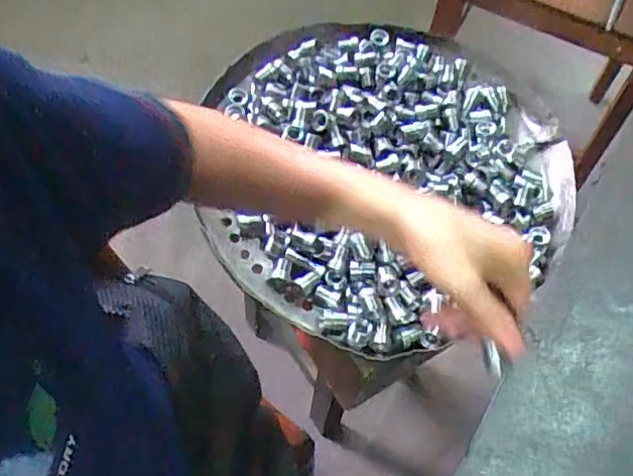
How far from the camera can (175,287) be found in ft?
1.77

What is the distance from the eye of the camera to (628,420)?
18.06 inches

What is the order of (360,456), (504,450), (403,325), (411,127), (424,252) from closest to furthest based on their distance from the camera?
(424,252) < (504,450) < (403,325) < (411,127) < (360,456)

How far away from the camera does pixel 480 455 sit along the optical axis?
0.45 meters

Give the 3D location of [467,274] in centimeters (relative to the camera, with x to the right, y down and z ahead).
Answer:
(9.0, 2.2, 36.0)

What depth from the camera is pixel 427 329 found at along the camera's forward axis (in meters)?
0.53

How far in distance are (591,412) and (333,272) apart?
0.24 metres

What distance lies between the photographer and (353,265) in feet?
1.80

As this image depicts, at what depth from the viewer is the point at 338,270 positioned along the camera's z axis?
0.55m

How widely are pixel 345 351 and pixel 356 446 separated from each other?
549 millimetres

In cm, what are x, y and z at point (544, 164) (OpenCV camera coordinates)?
(23.5, -7.5, 61.9)

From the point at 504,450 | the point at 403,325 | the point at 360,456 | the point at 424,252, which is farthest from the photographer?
the point at 360,456

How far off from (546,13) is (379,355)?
0.64 metres

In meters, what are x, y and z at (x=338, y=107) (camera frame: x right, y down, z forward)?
(0.022, -0.131, 0.605)

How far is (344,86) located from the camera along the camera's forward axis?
0.62m

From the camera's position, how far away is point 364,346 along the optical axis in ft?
1.74

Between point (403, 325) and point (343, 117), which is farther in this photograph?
point (343, 117)

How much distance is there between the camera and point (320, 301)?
1.826ft

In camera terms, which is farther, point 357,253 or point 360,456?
point 360,456

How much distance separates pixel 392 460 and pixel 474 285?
71.1 cm

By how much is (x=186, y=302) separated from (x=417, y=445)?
600 mm

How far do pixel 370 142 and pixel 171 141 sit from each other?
0.26 metres

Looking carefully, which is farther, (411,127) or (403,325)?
(411,127)
